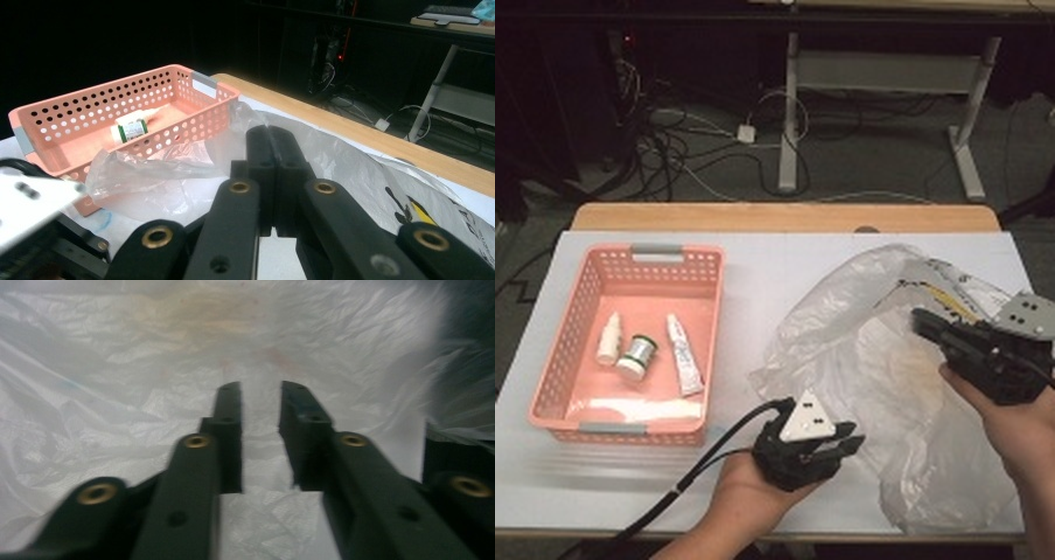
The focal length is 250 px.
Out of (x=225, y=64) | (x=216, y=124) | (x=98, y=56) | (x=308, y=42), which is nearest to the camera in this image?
(x=216, y=124)

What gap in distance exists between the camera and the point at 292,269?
26.8 centimetres

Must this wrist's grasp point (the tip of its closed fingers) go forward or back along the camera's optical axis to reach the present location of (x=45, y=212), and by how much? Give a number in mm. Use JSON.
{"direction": "forward", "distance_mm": 31}

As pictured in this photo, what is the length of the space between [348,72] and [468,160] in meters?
0.93

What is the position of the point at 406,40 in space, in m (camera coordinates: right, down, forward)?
(0.921, -0.578, 1.443)

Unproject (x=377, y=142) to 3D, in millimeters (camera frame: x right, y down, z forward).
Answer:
(244, 4, 469)

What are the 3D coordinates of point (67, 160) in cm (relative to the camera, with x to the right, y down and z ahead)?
(-29.2, 3.2, 40.9)

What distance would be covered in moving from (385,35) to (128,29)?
57.82 inches

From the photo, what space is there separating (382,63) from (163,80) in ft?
5.10

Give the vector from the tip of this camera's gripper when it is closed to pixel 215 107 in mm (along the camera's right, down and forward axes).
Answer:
(-58, -60, 285)

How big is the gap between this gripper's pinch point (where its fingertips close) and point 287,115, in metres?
0.44

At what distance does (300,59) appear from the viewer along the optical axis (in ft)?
5.24

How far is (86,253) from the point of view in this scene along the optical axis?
18.2 centimetres

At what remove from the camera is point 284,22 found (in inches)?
58.98

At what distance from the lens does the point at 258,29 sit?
1405 millimetres

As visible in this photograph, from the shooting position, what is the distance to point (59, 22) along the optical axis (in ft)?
2.40

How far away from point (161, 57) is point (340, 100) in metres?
1.36

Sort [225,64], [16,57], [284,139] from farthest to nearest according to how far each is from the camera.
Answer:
[225,64] → [16,57] → [284,139]

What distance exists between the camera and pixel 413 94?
1.49 m

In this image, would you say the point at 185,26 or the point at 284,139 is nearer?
the point at 284,139

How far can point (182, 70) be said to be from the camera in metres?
0.53

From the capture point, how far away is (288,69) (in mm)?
1655

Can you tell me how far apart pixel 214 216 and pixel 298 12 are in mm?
1265

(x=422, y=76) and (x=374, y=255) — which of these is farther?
(x=422, y=76)

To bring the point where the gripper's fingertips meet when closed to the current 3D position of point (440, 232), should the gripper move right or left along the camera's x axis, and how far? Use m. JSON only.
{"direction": "right", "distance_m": 0.034}

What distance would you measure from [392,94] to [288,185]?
71.45 inches

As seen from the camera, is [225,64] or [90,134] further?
[225,64]
